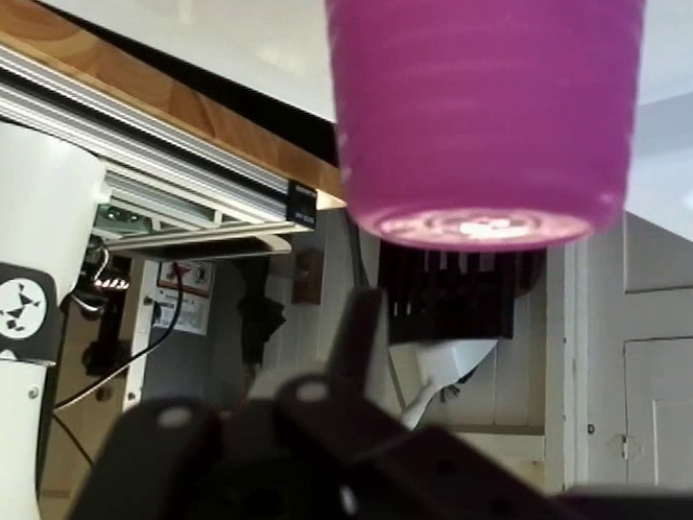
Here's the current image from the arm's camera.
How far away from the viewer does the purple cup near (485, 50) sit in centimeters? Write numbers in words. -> Twelve centimetres
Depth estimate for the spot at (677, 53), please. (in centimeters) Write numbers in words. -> Twenty-four centimetres
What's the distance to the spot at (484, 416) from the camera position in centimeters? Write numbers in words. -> One hundred fifty-seven centimetres
